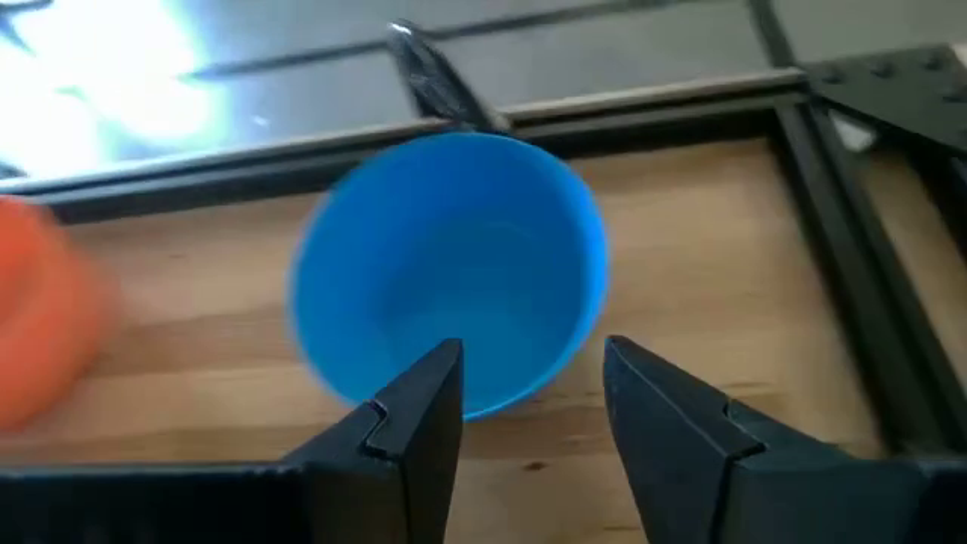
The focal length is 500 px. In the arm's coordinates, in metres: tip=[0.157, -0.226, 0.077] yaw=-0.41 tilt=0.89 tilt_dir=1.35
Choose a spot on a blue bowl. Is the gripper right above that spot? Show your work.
Blue bowl: at (455, 250)
Going straight down, the gripper lands at: (576, 439)
Offset right in the image ≈ -0.044 m
Offset up in the image ≈ 0.076 m
Image right, in the arm's axes = (cos(yaw), sin(yaw)) = (cos(-0.41), sin(-0.41)) = (0.917, -0.399)
Image up, in the arm's axes = (-sin(yaw), cos(yaw)) = (0.399, 0.917)
Move = offset right × image right + offset up × image up = -0.044 × (0.917, -0.399) + 0.076 × (0.399, 0.917) = (-0.010, 0.087) m
Goal = tip + move = (0.157, -0.226) + (-0.010, 0.087) = (0.147, -0.139) m
Distance to move = √((-0.010)² + 0.087²) = 0.088 m
Lined up (within 0.02 m)? 0.088 ≥ 0.02, so no
